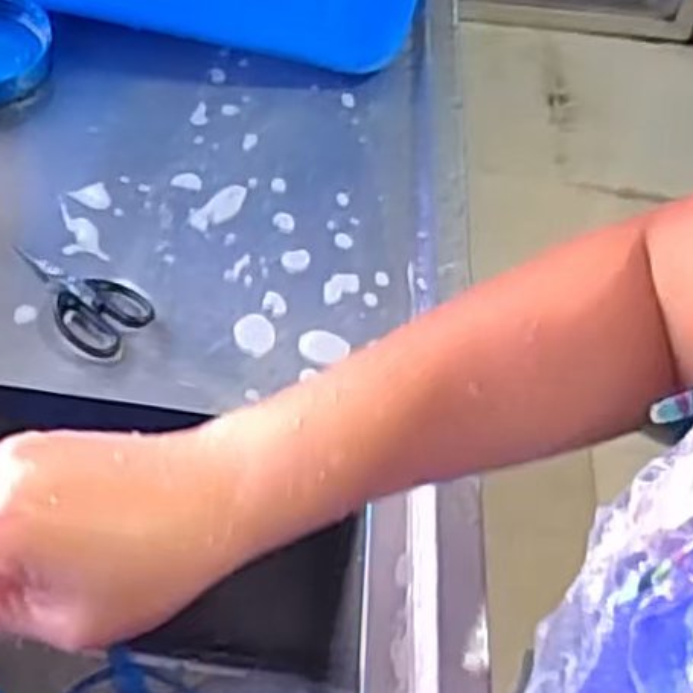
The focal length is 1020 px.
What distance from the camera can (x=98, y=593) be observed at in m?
0.341

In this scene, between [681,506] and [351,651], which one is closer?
[681,506]

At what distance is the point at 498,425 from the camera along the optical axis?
408 mm

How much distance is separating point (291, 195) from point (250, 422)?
1.079ft

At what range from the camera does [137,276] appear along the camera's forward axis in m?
0.628

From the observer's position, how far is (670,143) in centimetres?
216.7

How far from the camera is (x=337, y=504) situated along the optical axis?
14.99 inches

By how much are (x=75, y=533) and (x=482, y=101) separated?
1.882 meters

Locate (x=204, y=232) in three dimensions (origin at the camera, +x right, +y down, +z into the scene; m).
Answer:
(-0.093, -0.075, 0.661)

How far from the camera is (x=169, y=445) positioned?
0.379m

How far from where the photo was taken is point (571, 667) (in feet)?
1.253

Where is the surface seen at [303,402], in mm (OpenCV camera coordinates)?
(-17, 20, 388)

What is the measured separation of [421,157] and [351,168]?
5.3 cm

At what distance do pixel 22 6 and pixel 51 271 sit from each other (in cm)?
25.7

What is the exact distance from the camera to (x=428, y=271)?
659mm

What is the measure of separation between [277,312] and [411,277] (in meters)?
0.091

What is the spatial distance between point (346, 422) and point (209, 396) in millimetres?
218

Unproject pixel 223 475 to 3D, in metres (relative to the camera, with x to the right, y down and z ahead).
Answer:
(-0.045, 0.045, 0.370)

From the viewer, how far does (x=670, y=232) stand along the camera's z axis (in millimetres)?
414
